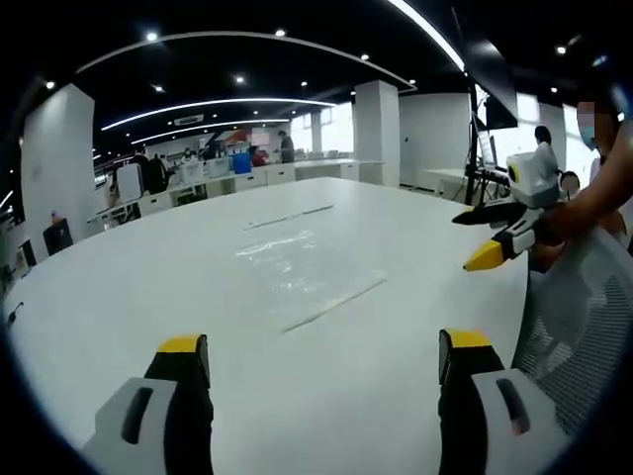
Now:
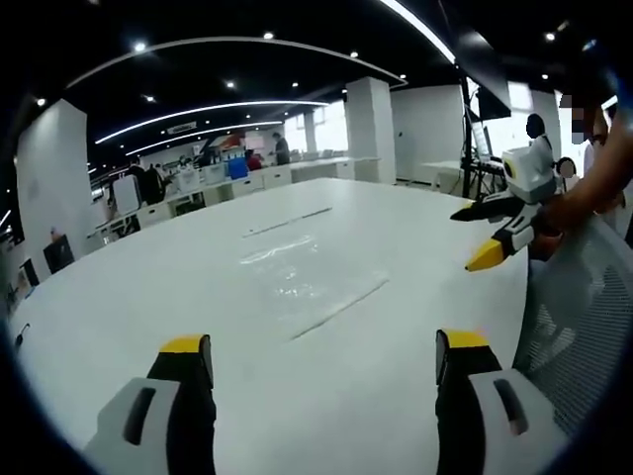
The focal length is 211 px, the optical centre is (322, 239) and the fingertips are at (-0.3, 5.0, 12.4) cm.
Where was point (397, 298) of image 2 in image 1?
[394, 297]
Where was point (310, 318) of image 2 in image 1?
[304, 312]
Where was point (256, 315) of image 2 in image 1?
[250, 307]
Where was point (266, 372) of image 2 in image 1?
[258, 365]
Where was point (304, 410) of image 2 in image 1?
[294, 405]
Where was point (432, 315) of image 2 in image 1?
[432, 316]
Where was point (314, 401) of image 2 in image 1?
[304, 397]
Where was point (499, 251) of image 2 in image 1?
[499, 253]
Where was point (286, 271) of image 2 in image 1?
[282, 265]
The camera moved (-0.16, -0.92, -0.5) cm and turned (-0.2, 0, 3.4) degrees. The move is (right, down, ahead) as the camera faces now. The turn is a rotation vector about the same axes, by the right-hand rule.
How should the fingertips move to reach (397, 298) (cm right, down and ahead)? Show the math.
In image 1: (394, 297)
Lens distortion: small
Corrected for the turn = (394, 297) rotated by (0.2, 0, -3.4) degrees = (397, 292)
Disparity in y = 292 − 298 = -6 px, too small to triangulate
Depth ≈ 26.6 cm
Right of the camera ≈ 10.2 cm
Down from the camera ≈ 8.1 cm
Offset = (right, down, depth) − fingertips = (10.2, 8.1, 26.6) − (-0.3, 5.0, 12.4) = (10.5, 3.1, 14.2) cm
Between the fingers? no
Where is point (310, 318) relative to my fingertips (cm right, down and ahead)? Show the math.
In image 1: (304, 312)
Lens distortion: small
Corrected for the turn = (304, 312) rotated by (0.2, 0, -3.4) degrees = (308, 312)
Disparity in y = 312 − 318 = -6 px, too small to triangulate
Depth ≈ 25.3 cm
Right of the camera ≈ -1.5 cm
Down from the camera ≈ 10.0 cm
Offset = (right, down, depth) − fingertips = (-1.5, 10.0, 25.3) − (-0.3, 5.0, 12.4) = (-1.2, 5.0, 12.9) cm
Between the fingers? no
